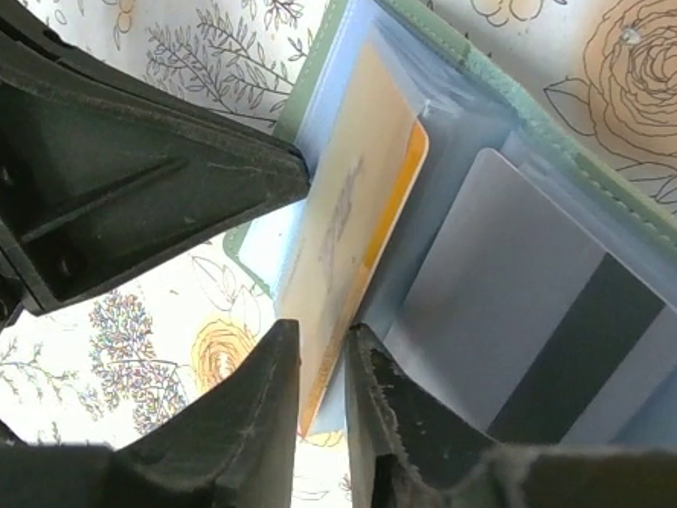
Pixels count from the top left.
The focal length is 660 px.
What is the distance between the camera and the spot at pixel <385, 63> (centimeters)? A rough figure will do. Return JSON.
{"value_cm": 15}
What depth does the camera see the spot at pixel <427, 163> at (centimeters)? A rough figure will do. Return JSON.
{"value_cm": 13}
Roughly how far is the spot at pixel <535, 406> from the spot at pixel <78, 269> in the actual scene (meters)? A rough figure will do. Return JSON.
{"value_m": 0.13}
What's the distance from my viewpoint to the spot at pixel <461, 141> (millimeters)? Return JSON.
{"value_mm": 129}
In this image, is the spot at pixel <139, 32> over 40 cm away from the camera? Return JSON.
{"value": false}
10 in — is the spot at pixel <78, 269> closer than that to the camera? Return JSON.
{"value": true}
